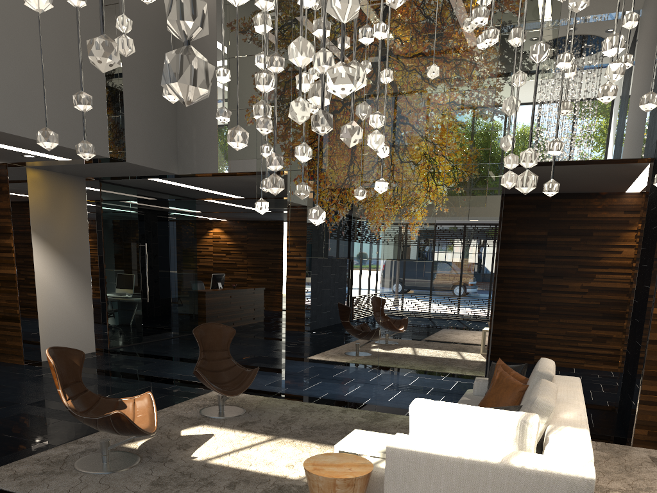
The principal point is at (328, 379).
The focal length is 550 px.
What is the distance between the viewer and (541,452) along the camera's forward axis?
3.75m

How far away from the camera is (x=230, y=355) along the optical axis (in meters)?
6.09

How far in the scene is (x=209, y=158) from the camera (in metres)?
7.87

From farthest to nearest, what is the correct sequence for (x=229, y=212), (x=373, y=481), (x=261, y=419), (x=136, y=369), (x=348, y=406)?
(x=229, y=212) > (x=136, y=369) > (x=348, y=406) > (x=261, y=419) > (x=373, y=481)

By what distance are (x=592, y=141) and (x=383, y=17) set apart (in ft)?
8.56

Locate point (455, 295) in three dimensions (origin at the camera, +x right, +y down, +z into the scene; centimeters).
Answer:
(158, -105, 692)

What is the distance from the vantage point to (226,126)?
6681mm

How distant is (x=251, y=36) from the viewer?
250 inches

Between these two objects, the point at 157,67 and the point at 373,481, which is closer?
the point at 373,481

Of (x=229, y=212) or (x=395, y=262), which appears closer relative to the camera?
(x=395, y=262)

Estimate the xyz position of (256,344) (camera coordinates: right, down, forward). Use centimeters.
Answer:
(-140, -68, 1074)

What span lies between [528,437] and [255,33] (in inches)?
228

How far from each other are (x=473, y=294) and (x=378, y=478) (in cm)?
417

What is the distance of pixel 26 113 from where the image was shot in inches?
228

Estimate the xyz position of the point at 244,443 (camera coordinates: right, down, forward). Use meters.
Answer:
(-0.75, 0.57, 4.94)

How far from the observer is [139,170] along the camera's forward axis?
785cm

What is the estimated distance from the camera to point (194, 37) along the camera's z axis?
45cm

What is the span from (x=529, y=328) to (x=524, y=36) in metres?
8.53

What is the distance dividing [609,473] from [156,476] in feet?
11.8

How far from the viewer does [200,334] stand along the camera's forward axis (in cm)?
594

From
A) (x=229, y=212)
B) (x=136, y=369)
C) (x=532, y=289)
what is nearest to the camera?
(x=136, y=369)

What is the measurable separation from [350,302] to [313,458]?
4.56m

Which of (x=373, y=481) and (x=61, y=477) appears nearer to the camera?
(x=373, y=481)
